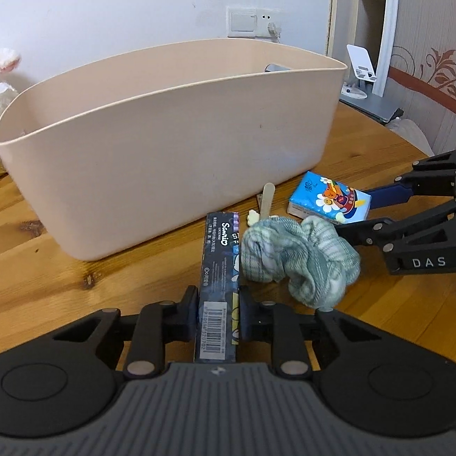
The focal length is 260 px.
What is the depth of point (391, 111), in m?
0.54
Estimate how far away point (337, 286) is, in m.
0.12
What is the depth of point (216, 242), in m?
0.14
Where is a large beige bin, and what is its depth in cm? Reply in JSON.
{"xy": [165, 140], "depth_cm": 13.7}
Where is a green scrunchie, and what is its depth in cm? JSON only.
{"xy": [299, 260], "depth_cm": 12.9}
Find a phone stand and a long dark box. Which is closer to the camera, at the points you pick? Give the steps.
Phone stand: at (362, 63), depth ≈ 50.5 cm
Long dark box: at (220, 267), depth ≈ 13.4 cm
Comparison: 13.4 < 50.5
Answer: long dark box
